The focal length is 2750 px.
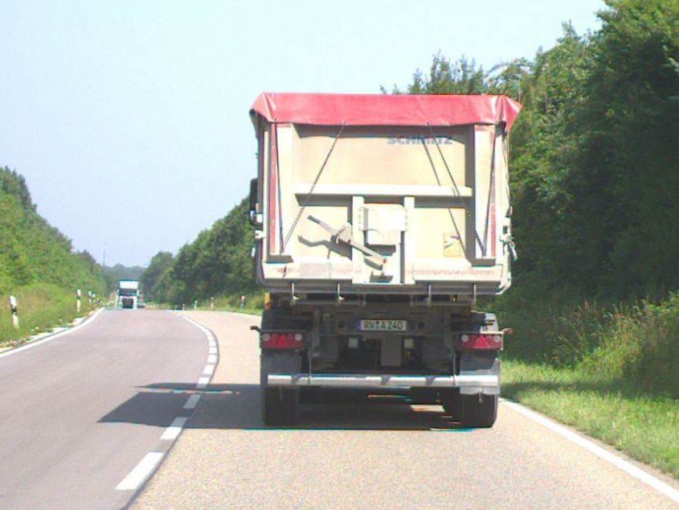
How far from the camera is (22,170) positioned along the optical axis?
69364mm

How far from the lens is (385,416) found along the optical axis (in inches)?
1176

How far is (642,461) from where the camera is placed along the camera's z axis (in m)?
23.0

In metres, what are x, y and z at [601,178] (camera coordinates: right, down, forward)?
(6.03, -1.74, 63.41)

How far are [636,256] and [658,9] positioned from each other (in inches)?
540

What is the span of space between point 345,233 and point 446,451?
128 inches

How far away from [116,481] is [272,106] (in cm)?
758

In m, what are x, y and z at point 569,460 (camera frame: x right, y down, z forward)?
(1.93, 1.72, 23.07)

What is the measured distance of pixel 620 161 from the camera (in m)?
59.9

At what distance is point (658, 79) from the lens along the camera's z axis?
163ft

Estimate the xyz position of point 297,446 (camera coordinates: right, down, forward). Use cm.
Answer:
(-37, 169, 2453)

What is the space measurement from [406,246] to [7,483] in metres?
7.67

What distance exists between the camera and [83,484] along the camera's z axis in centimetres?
2001

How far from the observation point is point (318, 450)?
79.3ft

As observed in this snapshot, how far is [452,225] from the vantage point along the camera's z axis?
1053 inches

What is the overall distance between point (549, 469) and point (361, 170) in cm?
572

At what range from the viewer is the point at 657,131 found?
49.0m
